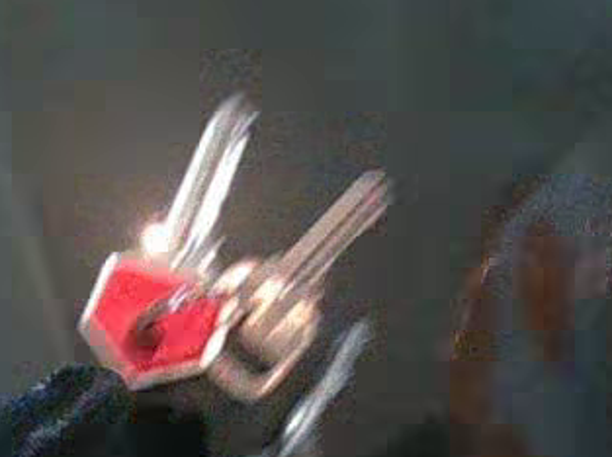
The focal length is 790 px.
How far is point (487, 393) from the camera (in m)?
0.131
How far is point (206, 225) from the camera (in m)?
0.124
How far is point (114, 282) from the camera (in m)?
0.118
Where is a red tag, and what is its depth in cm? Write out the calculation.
Location: (131, 286)
Opposite edges: (89, 305), (214, 355)
Size in the image = √((214 − 89)² + (355 − 305)²) = 135 px
True size ≈ 2.0 cm
Distance from the camera = focal length × true size ÷ size in the image = 790 × 2.0 ÷ 135 = 11.7 cm
